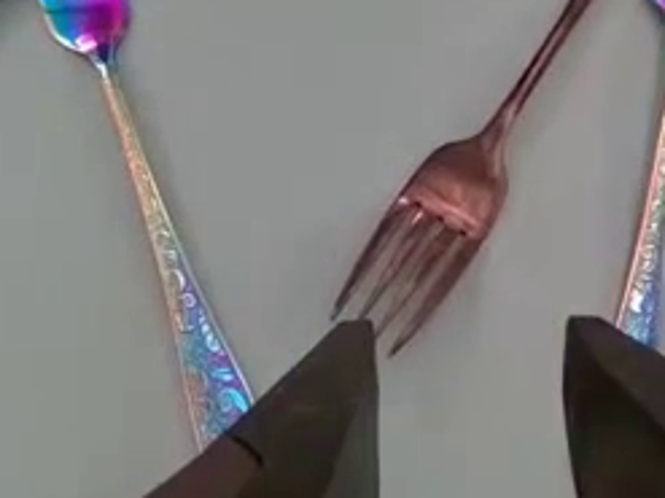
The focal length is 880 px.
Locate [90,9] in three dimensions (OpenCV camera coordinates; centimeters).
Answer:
(-6.8, -6.7, 24.6)

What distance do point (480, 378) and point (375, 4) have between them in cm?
11.3

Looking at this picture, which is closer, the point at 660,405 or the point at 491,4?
the point at 660,405

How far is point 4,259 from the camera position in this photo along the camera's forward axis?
23.0cm

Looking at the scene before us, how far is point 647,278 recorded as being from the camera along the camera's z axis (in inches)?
9.10

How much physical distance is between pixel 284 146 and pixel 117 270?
56 mm

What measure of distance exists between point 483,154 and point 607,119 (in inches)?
1.55

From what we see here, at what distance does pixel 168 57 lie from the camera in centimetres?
24.8

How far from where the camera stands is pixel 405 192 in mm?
236

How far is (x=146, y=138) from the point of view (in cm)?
24.1

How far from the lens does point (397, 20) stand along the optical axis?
0.253 meters

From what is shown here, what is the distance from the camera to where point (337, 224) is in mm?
235

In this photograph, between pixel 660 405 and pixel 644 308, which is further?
pixel 644 308

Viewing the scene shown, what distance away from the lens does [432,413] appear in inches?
8.70

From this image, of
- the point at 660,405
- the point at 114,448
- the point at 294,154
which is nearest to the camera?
the point at 660,405

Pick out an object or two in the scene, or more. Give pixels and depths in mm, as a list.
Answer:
- dark fork [467, 173]: 237 mm

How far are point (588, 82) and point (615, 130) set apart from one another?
0.054ft

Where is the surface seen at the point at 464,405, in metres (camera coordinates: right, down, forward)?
(0.034, 0.040, 0.222)
